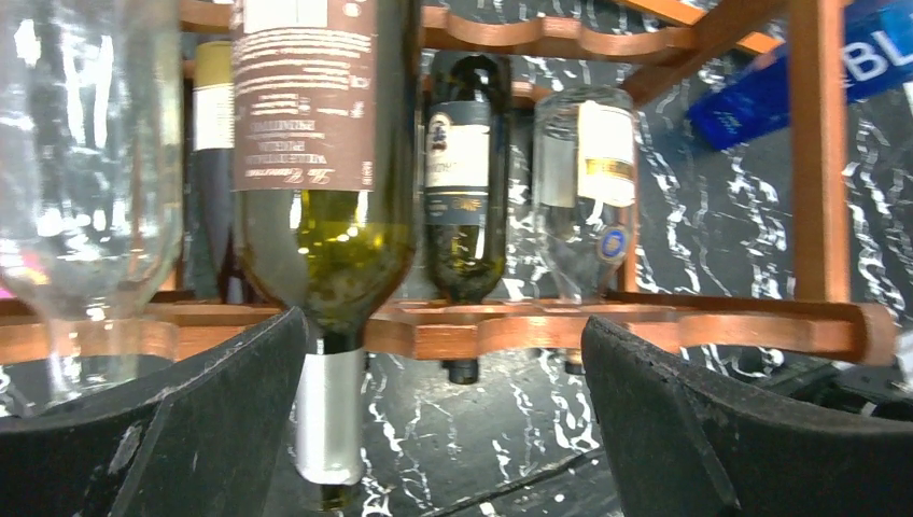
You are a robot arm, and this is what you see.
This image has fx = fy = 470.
(1) In which direction, right or left, would the dark bottle seen at (213, 97) travel across the frame if it were taken away from the middle?
Solution: Left
(2) If this photo were rotated 90 degrees counterclockwise, would the dark bottle seen at (213, 97) end up nearer the bottom or top?
Solution: Bottom
